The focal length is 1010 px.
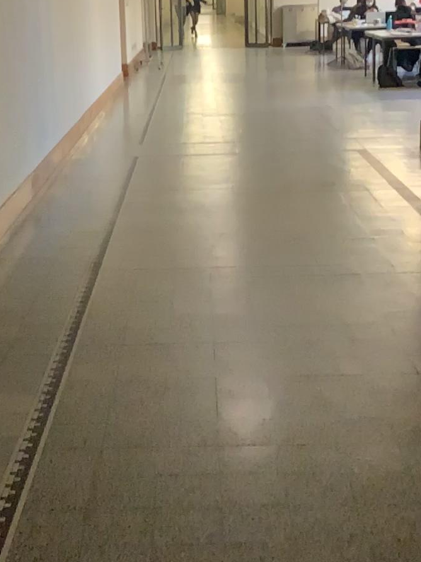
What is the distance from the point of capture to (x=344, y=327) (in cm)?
453

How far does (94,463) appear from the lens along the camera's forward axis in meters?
3.32

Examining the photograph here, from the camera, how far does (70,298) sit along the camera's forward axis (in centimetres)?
493

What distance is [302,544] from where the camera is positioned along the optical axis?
285 centimetres

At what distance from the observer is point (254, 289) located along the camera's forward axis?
502 cm

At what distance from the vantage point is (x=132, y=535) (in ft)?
9.54

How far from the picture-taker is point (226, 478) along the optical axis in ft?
10.6

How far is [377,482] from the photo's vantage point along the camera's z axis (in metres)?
3.18
